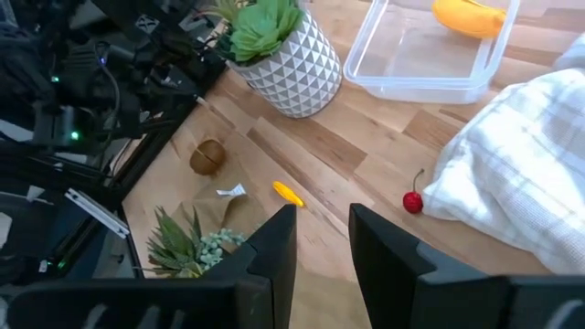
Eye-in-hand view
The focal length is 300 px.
Checking: how far is the spot at (564, 116) from my camera right now? [cm] A rough figure will do.
It's about 25 centimetres away.
At what distance from the camera does the spot at (292, 139) appear? [cm] A rough figure will do.
47 centimetres from the camera.
Give the depth of the spot at (23, 241) relative to the camera. [cm] A rough figure will do.
Approximately 141 centimetres.
Which is the far one, the spot at (239, 62) or the spot at (74, 182)?
The spot at (74, 182).
